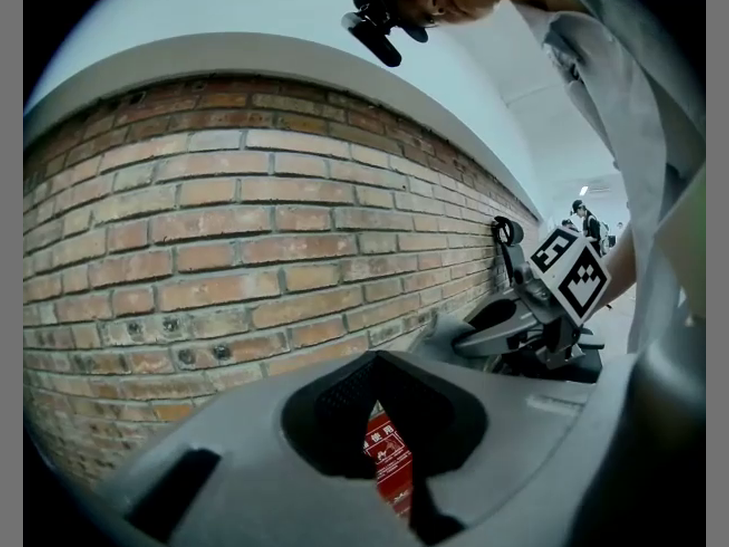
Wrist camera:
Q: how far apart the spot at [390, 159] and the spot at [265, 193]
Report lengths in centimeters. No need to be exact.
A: 35
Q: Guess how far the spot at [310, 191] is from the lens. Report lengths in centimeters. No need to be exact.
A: 32
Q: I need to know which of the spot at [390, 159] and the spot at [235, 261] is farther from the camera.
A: spot at [390, 159]
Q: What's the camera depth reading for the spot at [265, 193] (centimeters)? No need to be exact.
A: 28
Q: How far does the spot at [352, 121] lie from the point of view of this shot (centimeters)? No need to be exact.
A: 36
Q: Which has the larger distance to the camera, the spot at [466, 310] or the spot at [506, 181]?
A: spot at [506, 181]
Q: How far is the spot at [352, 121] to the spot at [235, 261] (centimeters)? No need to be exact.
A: 45
